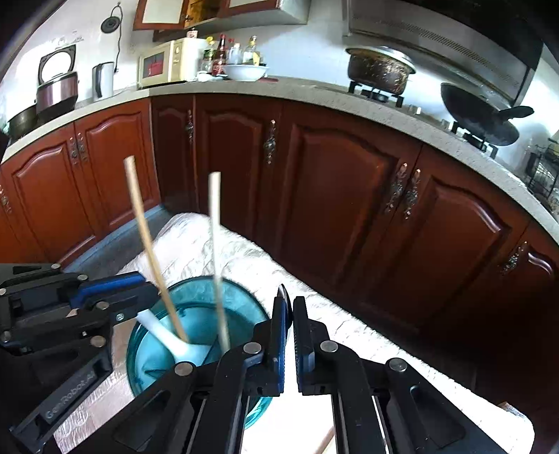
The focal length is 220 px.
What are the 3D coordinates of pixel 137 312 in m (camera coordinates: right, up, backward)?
(-0.087, -0.049, -0.106)

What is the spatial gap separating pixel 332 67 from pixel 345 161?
712mm

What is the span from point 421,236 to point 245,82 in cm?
69.6

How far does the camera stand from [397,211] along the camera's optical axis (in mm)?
547

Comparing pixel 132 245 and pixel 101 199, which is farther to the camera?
pixel 132 245

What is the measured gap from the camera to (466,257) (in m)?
0.465

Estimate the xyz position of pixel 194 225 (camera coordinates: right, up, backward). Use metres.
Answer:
(-0.141, 0.004, -0.351)

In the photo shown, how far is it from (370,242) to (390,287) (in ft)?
0.620

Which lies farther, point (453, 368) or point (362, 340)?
point (453, 368)

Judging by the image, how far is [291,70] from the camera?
99.2 centimetres

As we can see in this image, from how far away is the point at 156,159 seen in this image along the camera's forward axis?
1.050 meters

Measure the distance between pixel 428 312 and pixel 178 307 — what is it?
798 mm

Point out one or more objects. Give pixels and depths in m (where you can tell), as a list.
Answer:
- metal spoon [286, 298]
- white ceramic spoon [167, 337]: 0.145 m
- teal glass cup [152, 355]

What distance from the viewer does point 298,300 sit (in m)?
0.112

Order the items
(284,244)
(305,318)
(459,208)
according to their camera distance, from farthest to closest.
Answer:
(284,244) → (459,208) → (305,318)

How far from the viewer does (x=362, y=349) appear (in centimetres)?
21.1

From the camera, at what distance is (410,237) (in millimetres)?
554

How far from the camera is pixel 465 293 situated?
1.628 ft
